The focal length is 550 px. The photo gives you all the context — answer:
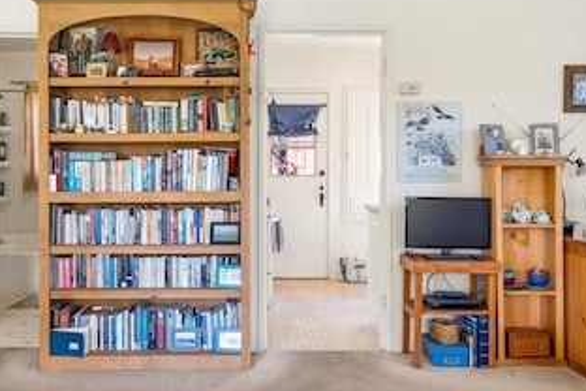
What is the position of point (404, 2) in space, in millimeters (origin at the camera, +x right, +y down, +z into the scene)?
(735, -1281, 3712)

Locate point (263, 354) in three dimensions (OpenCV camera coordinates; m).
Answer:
(-0.20, 1.04, 3.62)

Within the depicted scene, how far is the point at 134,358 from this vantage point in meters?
3.30

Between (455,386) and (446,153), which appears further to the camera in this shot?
(446,153)

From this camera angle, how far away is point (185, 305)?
360 cm

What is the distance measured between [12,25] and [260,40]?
1628mm

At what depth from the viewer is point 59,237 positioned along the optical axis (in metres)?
3.32

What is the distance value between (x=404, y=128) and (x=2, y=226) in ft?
14.1

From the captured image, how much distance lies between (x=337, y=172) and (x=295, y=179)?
1.56ft

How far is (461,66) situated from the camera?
374 cm

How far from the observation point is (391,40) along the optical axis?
12.1 ft

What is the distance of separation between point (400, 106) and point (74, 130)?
2109mm

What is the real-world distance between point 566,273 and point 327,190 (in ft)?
10.2

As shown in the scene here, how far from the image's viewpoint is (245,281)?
334 cm

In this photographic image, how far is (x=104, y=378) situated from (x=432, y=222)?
2.20 m

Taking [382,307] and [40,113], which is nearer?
[40,113]

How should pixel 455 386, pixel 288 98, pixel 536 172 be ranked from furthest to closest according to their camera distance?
pixel 288 98 → pixel 536 172 → pixel 455 386

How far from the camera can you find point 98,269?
11.0 feet

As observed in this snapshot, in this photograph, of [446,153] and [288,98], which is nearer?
[446,153]

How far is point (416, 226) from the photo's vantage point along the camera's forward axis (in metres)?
3.57

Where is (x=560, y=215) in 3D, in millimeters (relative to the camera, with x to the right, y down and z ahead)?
(1646, 121, 3506)

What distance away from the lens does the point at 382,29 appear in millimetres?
3686

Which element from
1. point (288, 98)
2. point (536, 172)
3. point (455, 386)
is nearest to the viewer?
point (455, 386)
